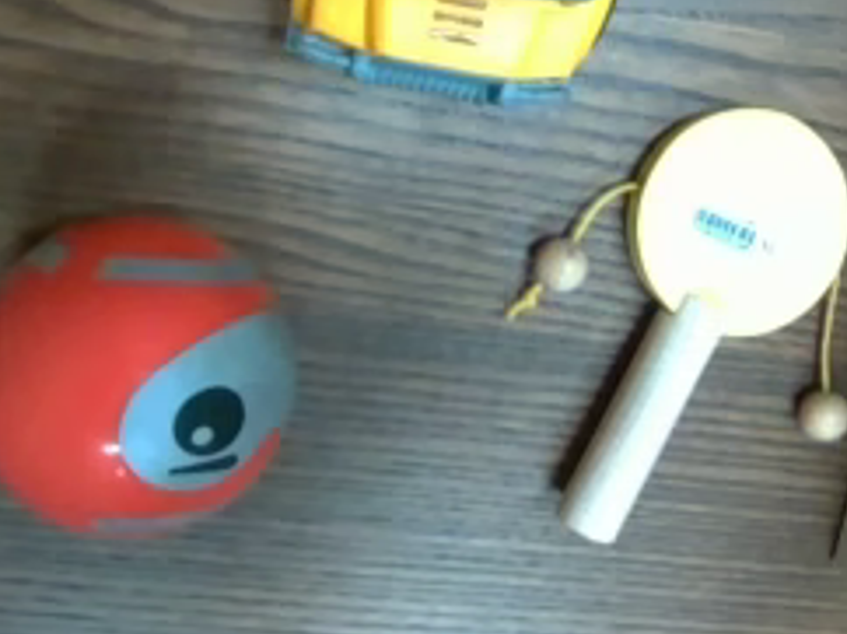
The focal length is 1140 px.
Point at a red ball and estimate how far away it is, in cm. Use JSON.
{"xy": [134, 348], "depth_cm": 18.6}
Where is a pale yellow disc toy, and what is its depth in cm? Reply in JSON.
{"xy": [740, 218], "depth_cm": 24.8}
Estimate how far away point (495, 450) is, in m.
0.260
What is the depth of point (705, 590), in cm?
27.9
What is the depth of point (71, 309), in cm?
18.7
